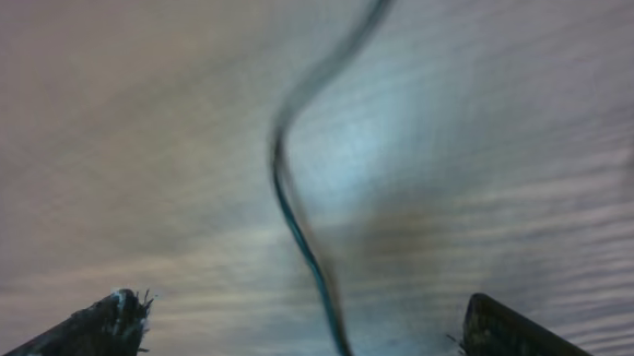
Operator: the depth at the point at (599,133), in centimetres?
Robot: 18.3 centimetres.
Operator: Okay, how far behind the point at (625,145) does the point at (20,259) sit, in centimetres?
Robot: 5.7 centimetres.
Operator: How much farther into the scene does the point at (198,13) lie than the point at (515,262), in centimetres?
Robot: 3.2 centimetres.
Operator: Calculate the distance from the point at (446,156) to the point at (20,259). Measure in centimetres.
Robot: 28.8 centimetres.
